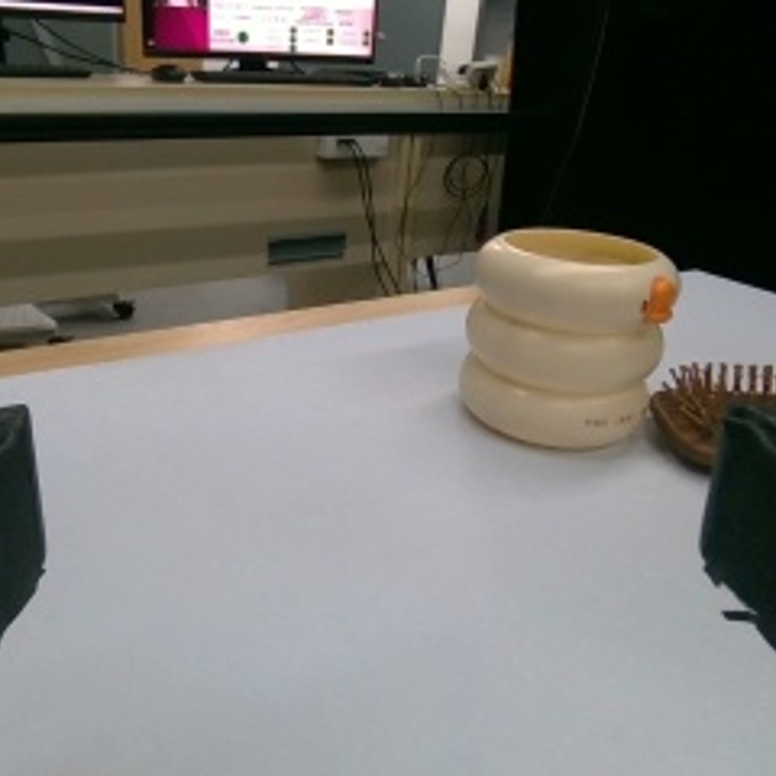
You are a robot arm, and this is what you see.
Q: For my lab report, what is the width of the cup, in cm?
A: 9.8 cm
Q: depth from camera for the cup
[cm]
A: 34.2 cm
